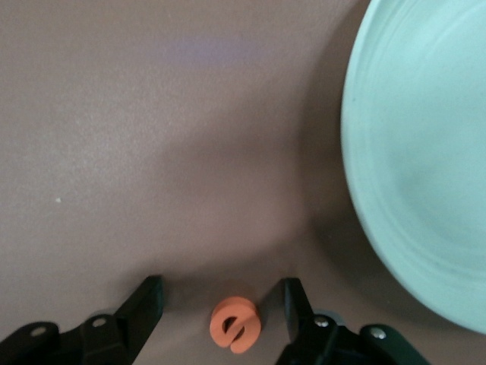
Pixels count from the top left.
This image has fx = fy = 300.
<question>Estimate the distance from the fingertips to the green plate at (425,166).
A) 0.121 m
B) 0.047 m
C) 0.029 m
D) 0.075 m</question>
<answer>A</answer>
